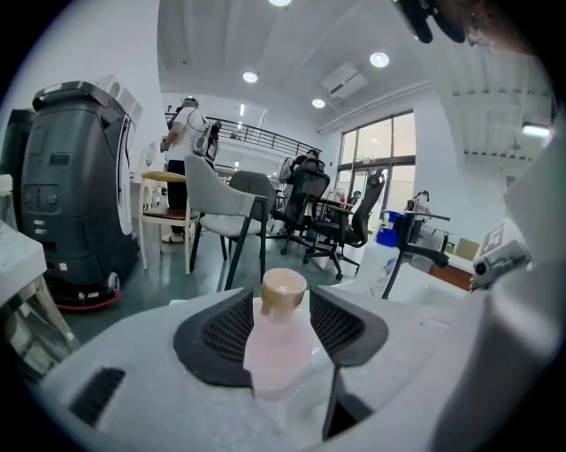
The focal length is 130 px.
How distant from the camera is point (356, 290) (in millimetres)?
183

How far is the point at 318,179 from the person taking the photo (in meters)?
1.477

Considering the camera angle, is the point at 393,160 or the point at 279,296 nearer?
the point at 279,296

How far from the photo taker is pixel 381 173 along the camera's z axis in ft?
3.854

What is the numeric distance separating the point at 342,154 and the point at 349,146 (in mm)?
480

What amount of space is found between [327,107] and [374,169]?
3.990m

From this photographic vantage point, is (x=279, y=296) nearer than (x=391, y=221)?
Yes

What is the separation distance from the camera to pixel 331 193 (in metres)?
5.582

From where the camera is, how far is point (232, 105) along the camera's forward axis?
4585 millimetres

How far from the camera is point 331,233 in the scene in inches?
48.47

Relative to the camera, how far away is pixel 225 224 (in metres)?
0.724

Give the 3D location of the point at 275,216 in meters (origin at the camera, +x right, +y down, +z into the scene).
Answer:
(-0.100, -0.087, 1.673)

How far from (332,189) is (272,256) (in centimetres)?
511.8

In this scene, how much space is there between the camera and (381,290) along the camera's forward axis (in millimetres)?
174

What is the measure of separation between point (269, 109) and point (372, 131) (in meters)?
4.570

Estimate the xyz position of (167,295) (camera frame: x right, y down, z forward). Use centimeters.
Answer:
(-68.2, 42.5, 58.3)

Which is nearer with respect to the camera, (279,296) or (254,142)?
(279,296)

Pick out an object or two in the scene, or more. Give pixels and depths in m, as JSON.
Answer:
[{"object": "tan cap", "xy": [285, 289], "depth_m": 0.084}]
